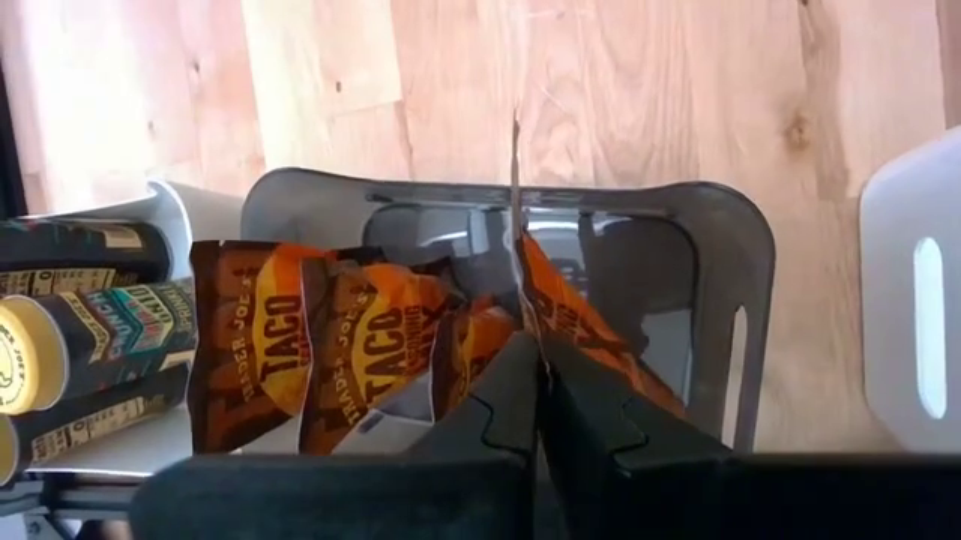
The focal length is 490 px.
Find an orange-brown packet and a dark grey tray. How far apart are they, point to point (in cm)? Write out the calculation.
Orange-brown packet: at (251, 365), depth ≈ 18.4 cm
Dark grey tray: at (662, 249), depth ≈ 23.0 cm
Offset in the image plane ≈ 17.9 cm
Depth offset = 23.0 − 18.4 = 4.6 cm
Straight-line distance = √(offset in the image plane² + depth offset²) = √(17.9² + 4.6²) = 18.5 cm
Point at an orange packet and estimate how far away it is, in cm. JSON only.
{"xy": [379, 305], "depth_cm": 16.7}
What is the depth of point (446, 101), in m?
0.253
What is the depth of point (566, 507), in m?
0.078
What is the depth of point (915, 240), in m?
0.157
